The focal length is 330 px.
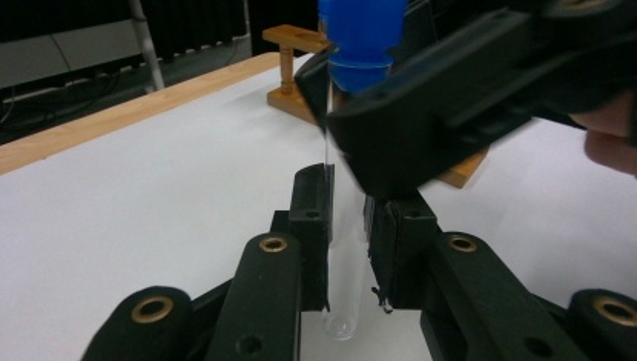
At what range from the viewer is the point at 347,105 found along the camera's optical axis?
6.5 cm

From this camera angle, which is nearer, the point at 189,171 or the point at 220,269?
the point at 220,269

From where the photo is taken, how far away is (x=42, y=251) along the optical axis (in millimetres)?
227

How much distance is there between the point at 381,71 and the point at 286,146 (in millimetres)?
274

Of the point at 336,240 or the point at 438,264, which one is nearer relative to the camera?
the point at 438,264

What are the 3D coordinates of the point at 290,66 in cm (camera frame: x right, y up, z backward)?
(-3.1, 12.8, -37.5)

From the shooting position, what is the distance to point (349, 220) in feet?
0.286

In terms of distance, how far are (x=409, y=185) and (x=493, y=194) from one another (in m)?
0.249

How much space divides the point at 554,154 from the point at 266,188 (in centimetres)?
29.1

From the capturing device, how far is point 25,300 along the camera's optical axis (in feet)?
0.654

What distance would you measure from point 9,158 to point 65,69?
1412 mm

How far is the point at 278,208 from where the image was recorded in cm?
26.7

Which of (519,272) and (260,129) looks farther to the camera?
(260,129)

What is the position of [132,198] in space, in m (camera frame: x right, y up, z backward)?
(-0.152, -0.015, -0.270)

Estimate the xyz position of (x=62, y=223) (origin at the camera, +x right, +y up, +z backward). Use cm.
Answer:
(-19.3, -3.2, -24.7)

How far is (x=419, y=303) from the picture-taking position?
0.264 ft

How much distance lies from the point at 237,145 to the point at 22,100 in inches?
77.96

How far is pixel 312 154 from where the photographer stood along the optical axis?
0.325 metres

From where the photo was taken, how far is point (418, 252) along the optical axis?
0.075 m

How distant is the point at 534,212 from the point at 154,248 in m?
0.296

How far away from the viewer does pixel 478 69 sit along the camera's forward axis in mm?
70

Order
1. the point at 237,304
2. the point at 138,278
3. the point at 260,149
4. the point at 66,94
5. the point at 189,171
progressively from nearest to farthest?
1. the point at 237,304
2. the point at 138,278
3. the point at 189,171
4. the point at 260,149
5. the point at 66,94

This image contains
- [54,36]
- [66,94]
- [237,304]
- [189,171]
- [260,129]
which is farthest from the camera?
[66,94]
